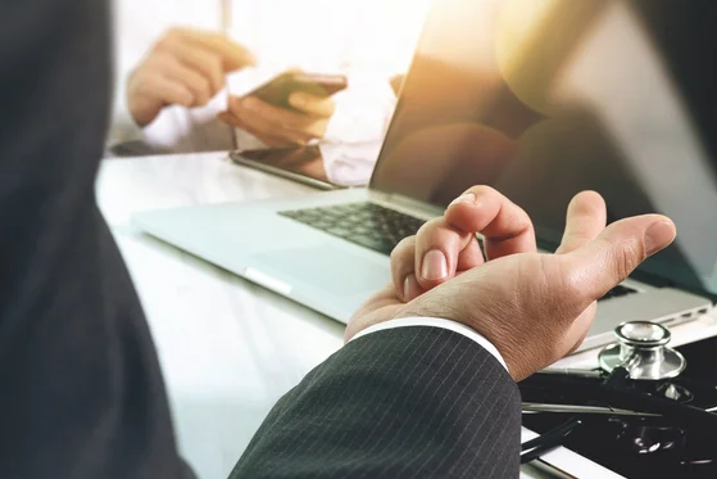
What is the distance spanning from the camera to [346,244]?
0.65 m

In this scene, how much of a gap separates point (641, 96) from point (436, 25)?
0.27 metres

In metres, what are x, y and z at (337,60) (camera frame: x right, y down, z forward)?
(-0.04, -0.37, 1.48)

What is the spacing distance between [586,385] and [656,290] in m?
0.23

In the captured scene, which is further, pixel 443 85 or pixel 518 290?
pixel 443 85

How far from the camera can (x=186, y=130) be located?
1238 mm

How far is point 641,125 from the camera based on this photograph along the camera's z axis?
1.99 feet

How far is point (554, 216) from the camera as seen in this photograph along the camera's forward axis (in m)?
0.67

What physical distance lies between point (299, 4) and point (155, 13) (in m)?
0.39

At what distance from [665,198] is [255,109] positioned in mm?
817

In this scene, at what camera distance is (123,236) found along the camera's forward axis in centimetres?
67

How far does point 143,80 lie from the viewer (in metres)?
1.05

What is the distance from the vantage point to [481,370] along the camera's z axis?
31 cm

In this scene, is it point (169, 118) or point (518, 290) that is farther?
point (169, 118)

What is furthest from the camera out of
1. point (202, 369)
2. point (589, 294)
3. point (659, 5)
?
point (659, 5)

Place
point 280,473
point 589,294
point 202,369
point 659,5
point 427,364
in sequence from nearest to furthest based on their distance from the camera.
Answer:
point 280,473 < point 427,364 < point 589,294 < point 202,369 < point 659,5

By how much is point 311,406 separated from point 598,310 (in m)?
0.29

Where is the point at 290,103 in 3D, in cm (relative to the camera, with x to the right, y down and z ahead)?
(-11, -23, 121)

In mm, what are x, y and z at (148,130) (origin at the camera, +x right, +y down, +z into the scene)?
(-339, -175, 1150)

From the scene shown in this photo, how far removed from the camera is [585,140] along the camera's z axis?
25.3 inches

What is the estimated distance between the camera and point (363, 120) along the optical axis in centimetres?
122

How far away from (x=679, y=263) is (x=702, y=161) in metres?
0.08

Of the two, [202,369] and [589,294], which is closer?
[589,294]
